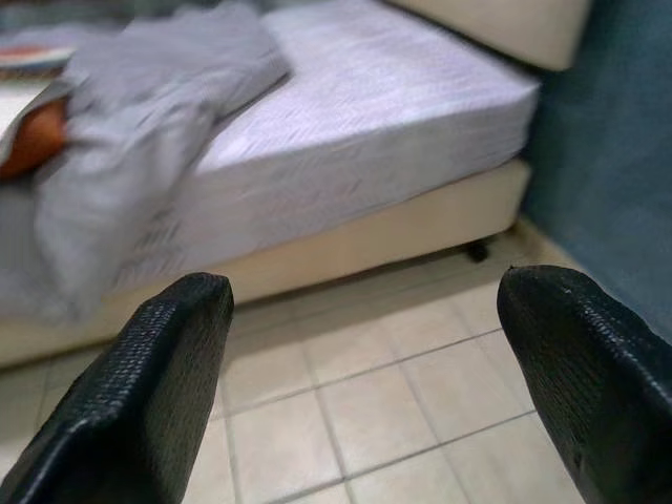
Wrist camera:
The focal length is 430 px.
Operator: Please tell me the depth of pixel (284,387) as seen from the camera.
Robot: 0.863 m
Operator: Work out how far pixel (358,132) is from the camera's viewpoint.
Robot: 0.750 m
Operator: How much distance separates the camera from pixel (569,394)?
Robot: 0.073 m
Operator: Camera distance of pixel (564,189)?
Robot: 0.933 m
